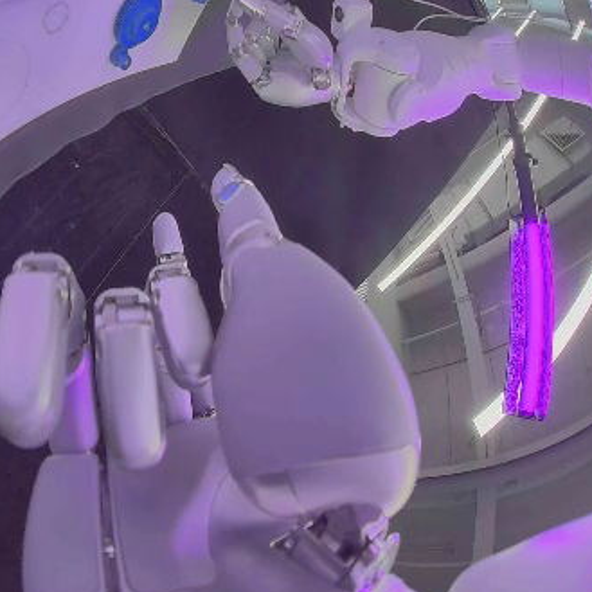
Prompt: distance from camera to pixel 141,152, in centimetres? Just the number.
Response: 75.3

Prompt: Which is at less depth: pixel 382,242 or pixel 274,112?
Response: pixel 274,112

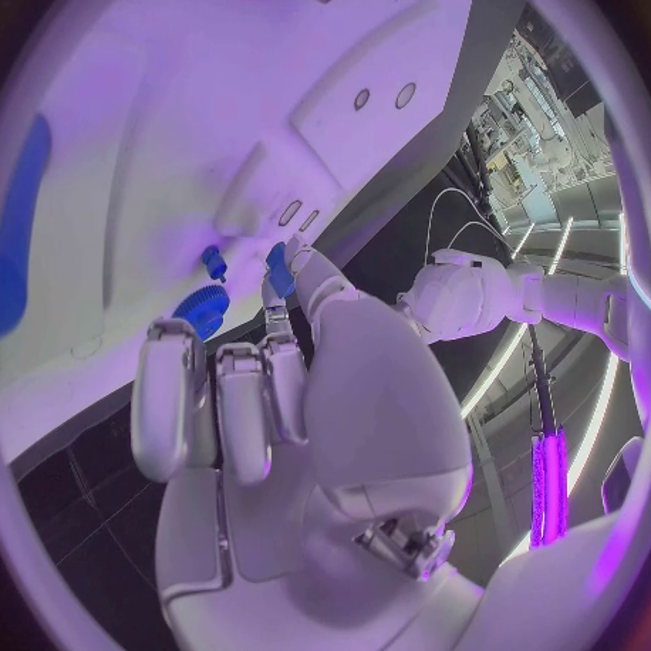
Prompt: distance from camera to the short blue peg located at 213,260, in centimetres? Just the number.
Response: 11.6

Prompt: Which is at less depth: pixel 283,179 or the gear located at 202,310?
Response: pixel 283,179

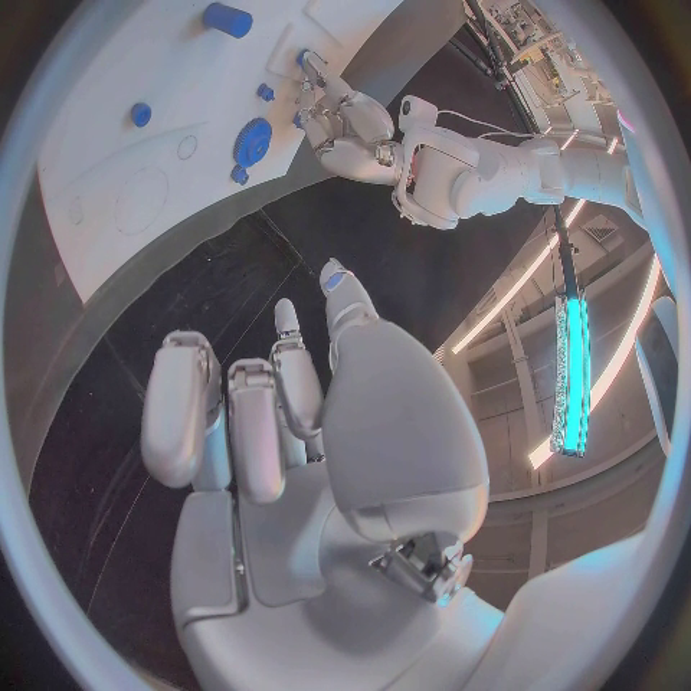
Prompt: distance from camera to pixel 219,186, in centimetres? Just the number.
Response: 21.2

Prompt: Which is at less depth: pixel 308,190 or pixel 369,277?
Response: pixel 308,190

